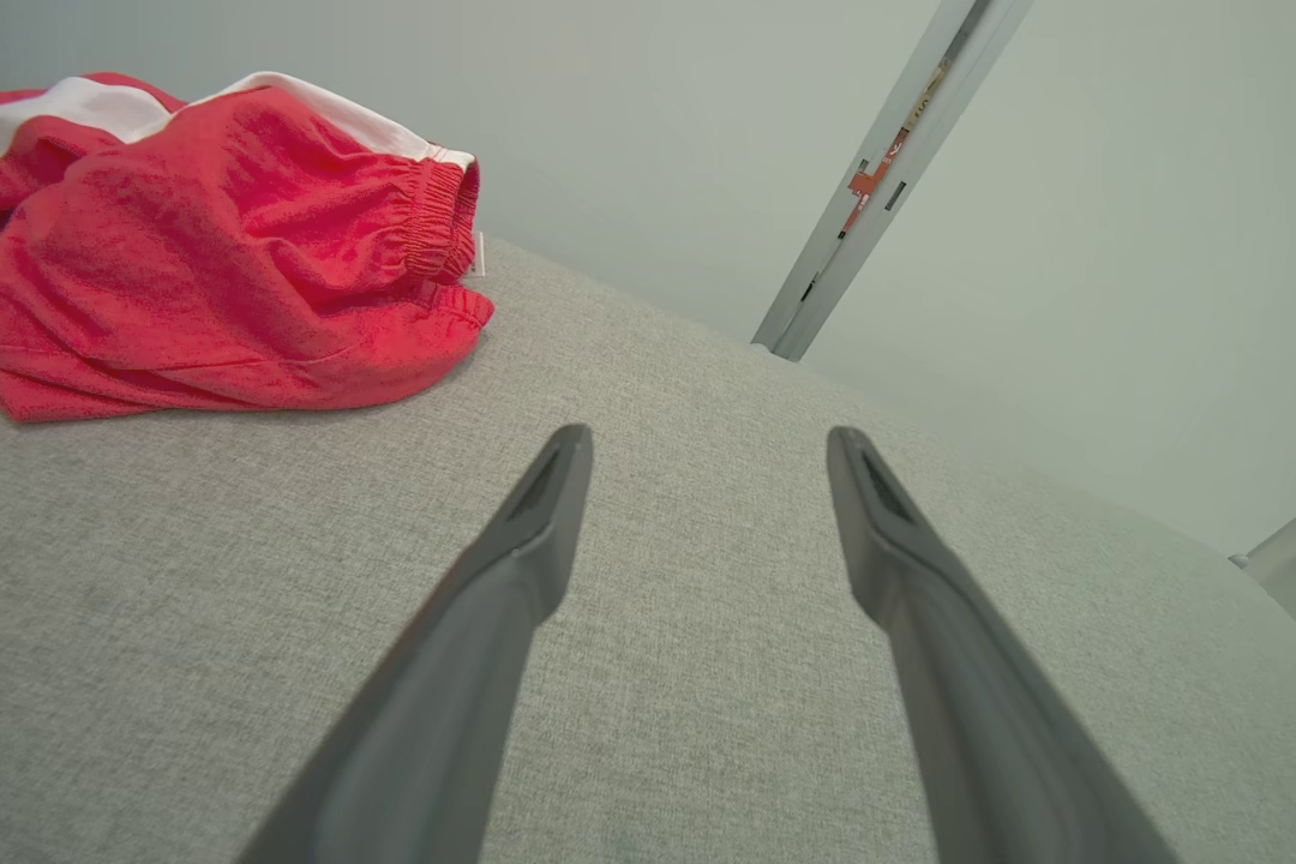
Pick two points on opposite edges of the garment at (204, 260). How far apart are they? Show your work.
Physical span ≈ 11.1 cm
Opposite edges: (198, 100), (211, 410)
Apparent span = √((211 - 198)² + (410 - 100)²) = 310 px
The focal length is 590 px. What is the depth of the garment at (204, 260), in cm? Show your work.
Depth = focal length × physical span / apparent span = 590 × 11.1 / 310 = 21.1 cm
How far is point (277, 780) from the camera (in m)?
0.146
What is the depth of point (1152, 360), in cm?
80.4
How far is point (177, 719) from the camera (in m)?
0.146
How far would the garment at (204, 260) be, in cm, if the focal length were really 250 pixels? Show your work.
Depth = focal length × physical span / apparent span = 250 × 11.1 / 310 = 9.0 cm
